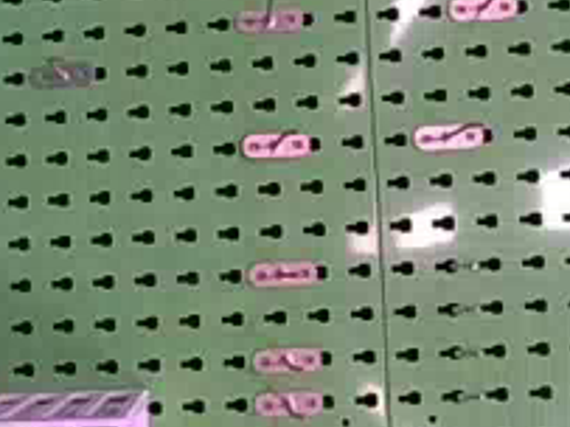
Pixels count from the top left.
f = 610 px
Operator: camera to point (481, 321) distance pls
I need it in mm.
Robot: 733
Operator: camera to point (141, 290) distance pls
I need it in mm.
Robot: 699
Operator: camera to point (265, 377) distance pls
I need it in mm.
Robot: 703
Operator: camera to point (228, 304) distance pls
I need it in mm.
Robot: 707
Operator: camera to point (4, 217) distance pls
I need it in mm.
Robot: 691
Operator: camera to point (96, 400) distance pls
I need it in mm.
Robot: 625
